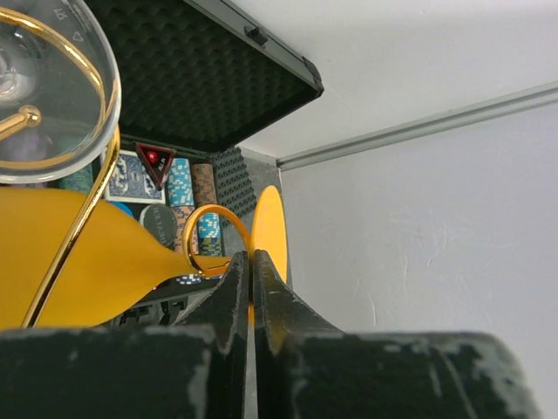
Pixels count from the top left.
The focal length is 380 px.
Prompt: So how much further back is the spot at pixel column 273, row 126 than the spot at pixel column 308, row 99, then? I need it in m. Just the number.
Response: 0.198

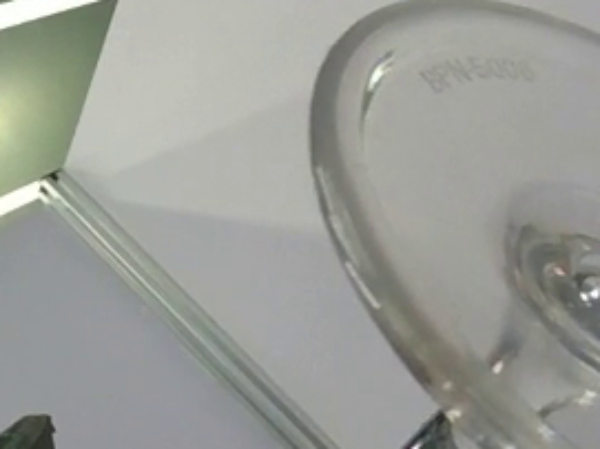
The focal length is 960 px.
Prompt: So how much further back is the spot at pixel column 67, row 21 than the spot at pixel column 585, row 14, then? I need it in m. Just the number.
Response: 0.578

